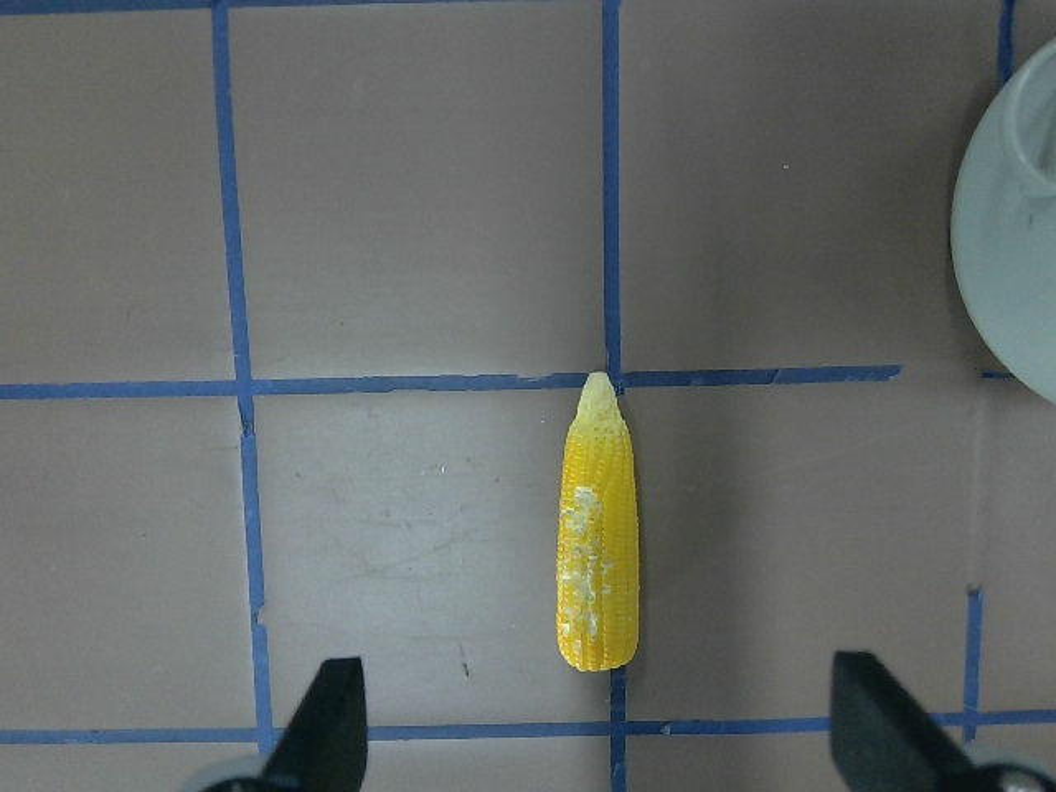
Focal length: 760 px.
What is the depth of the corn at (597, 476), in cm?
47.9
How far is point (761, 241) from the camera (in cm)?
47.9
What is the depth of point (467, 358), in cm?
48.8
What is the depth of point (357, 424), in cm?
49.3
